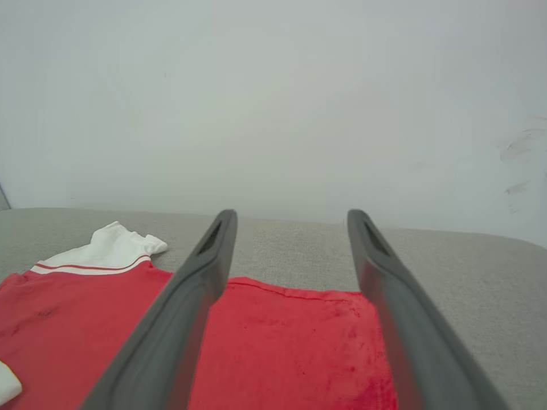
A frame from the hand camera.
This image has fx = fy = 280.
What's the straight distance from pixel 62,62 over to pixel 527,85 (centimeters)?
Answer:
Approx. 98.8 centimeters.
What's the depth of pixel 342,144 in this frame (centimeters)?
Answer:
Approx. 58.8 centimeters.
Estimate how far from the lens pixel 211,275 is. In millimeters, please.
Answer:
Approx. 82 millimeters.
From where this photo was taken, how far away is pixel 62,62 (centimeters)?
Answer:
Approx. 65.6 centimeters.
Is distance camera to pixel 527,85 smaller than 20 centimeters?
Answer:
Nope.
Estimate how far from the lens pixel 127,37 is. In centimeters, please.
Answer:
Approx. 60.1 centimeters.
